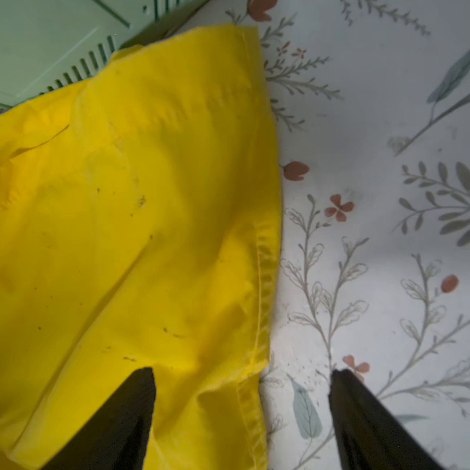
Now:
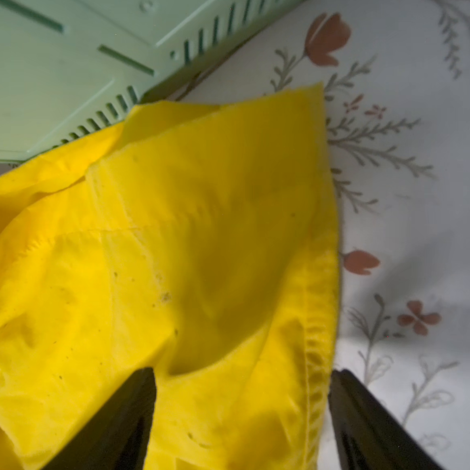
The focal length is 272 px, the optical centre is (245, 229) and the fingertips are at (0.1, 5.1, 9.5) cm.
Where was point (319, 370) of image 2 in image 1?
[269, 258]
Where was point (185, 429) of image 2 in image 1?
[160, 324]
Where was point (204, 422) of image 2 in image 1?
[177, 313]
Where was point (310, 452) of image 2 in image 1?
[262, 321]
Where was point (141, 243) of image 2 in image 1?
[120, 152]
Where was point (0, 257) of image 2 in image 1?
out of view
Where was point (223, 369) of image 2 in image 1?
[192, 259]
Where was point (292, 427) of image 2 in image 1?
[248, 302]
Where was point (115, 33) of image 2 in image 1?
out of view
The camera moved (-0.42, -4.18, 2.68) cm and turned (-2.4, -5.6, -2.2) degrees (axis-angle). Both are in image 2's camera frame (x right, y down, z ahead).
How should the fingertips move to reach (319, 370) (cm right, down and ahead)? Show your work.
Same point in image 1: (269, 258)
Lens distortion: small
Without the rotation = (269, 258) rotated by (2.4, 5.6, 2.2) degrees = (295, 248)
Shift in y = 248 - 370 = -122 px
Pixels from centre = 248 - 229 = 19 px
Depth = (focal length * move down - pixels from centre * move ahead) / shift = (272 * (-4.18) - 19 * 2.68) / (-122) = (-1136.96 - 50.92) / (-122) = -1187.88 / (-122) = 9.7 cm
Right of the camera ~ 2.7 cm
Down from the camera ~ 4.8 cm
From the fingertips = (right, down, depth) - fingertips = (2.7, 4.8, 9.7) - (0.1, 5.1, 9.5) = (2.6, -0.3, 0.2) cm
Would closing now pinch that exact spot? maybe
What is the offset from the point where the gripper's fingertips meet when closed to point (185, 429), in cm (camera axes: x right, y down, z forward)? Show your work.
Same point in image 1: (160, 324)
Lens distortion: small
Without the rotation = (160, 324) rotated by (2.4, 5.6, 2.2) degrees = (186, 306)
Shift in y = 306 - 429 = -123 px
Pixels from centre = 306 - 229 = 77 px
Depth = (focal length * move down - pixels from centre * move ahead) / shift = (272 * (-4.18) - 77 * 2.68) / (-123) = (-1136.96 - 206.36) / (-123) = -1343.32 / (-123) = 10.9 cm
Right of the camera ~ -2.4 cm
Down from the camera ~ 7.5 cm
From the fingertips = (right, down, depth) - fingertips = (-2.4, 7.5, 10.9) - (0.1, 5.1, 9.5) = (-2.5, 2.4, 1.4) cm
Would closing now pinch that exact spot? no
